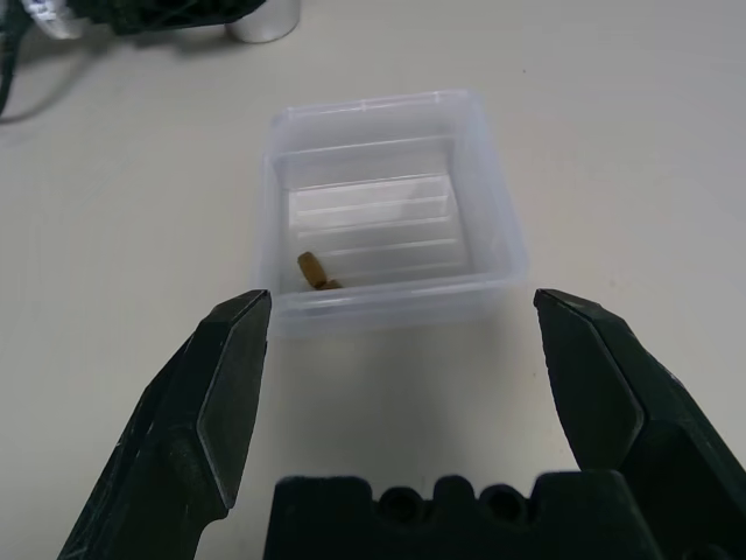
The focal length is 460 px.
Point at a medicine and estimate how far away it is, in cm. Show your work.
Position in the image: (312, 271)
Endpoints: (304, 254), (321, 288)
Apparent size = √((321 - 304)² + (288 - 254)²) = 38 px
Real size ≈ 1.8 cm
Depth = focal length × real size / apparent size = 460 × 1.8 / 38 = 21.8 cm
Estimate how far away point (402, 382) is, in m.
0.194
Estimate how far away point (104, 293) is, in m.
0.226
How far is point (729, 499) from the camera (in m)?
0.063
